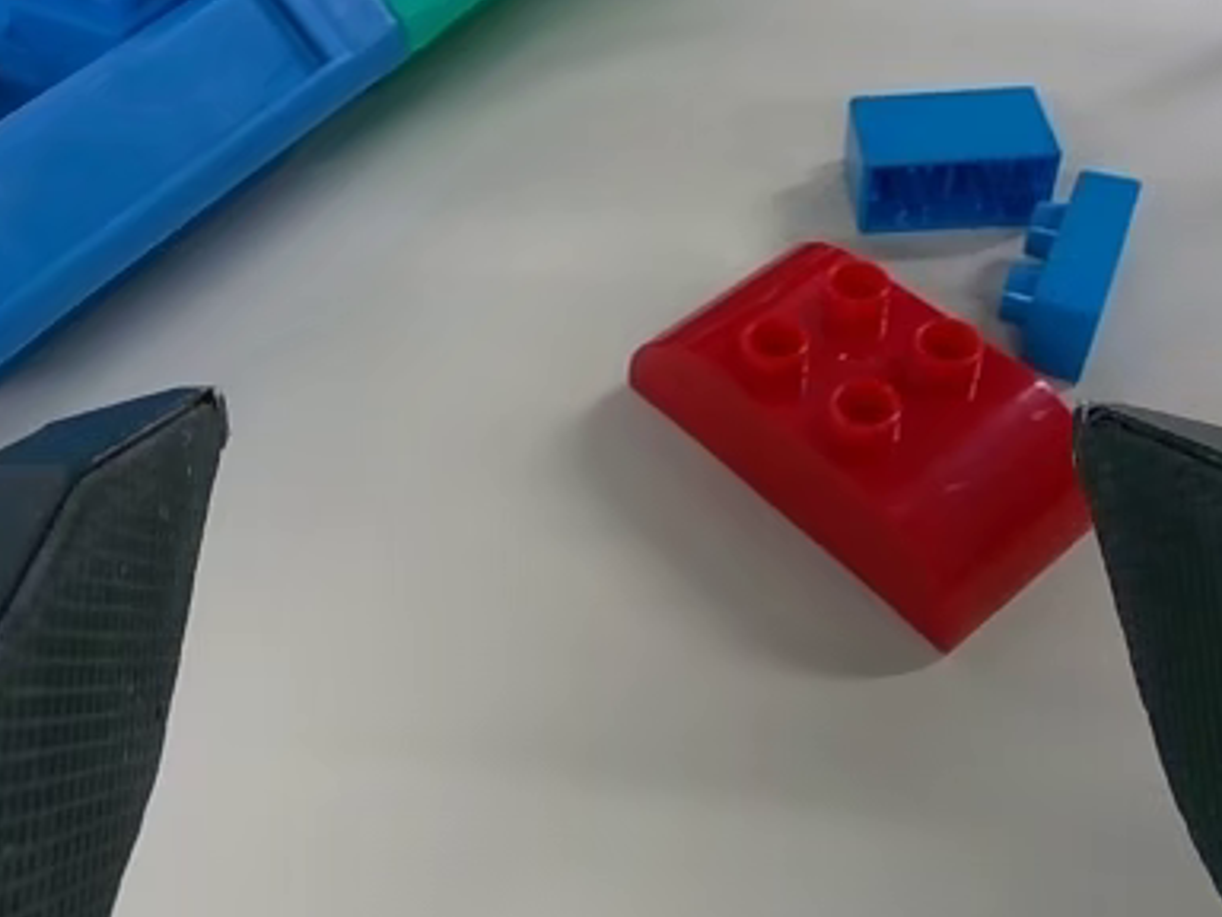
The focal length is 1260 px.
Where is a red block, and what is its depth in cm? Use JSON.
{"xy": [863, 405], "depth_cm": 16.4}
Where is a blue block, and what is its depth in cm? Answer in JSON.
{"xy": [934, 157], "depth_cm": 20.5}
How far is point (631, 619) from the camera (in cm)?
16.3
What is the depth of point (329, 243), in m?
0.22
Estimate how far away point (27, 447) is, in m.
0.08
